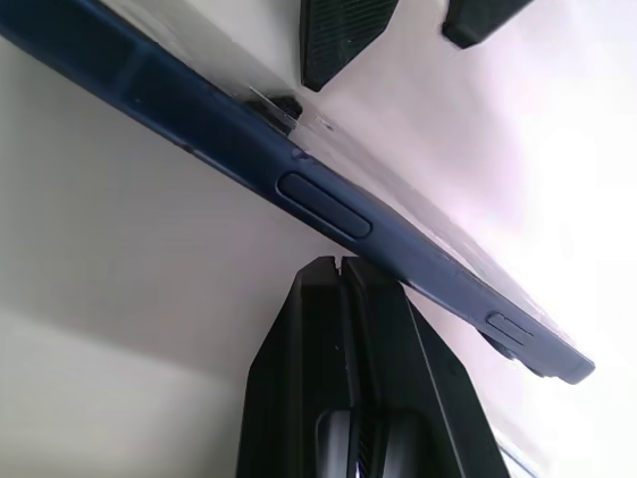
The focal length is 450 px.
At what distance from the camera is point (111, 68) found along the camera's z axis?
62 millimetres

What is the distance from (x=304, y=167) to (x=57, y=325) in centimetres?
5.4

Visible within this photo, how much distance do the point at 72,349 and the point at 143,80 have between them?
52mm

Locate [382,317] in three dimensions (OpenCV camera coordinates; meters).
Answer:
(0.010, 0.012, 0.068)

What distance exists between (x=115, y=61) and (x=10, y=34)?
0.01 m

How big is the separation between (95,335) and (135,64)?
5.1 centimetres

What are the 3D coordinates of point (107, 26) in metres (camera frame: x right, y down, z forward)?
(-0.029, -0.029, 0.060)

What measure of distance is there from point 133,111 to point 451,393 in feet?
0.20

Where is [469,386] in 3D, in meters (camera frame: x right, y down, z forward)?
(0.021, 0.021, 0.064)

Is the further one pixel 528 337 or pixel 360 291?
pixel 528 337

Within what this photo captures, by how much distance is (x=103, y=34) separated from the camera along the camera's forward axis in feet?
0.20

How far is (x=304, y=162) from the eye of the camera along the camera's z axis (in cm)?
7.4

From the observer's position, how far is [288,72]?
10.2cm

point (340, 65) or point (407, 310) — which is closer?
point (407, 310)

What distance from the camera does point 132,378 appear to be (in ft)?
0.29

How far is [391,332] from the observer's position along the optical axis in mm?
66

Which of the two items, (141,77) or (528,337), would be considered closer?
(141,77)

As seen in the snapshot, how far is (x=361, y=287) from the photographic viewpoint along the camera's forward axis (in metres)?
0.07

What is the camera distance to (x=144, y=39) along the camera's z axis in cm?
6.2

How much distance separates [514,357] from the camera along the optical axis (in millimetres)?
114

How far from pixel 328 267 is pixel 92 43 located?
0.167ft
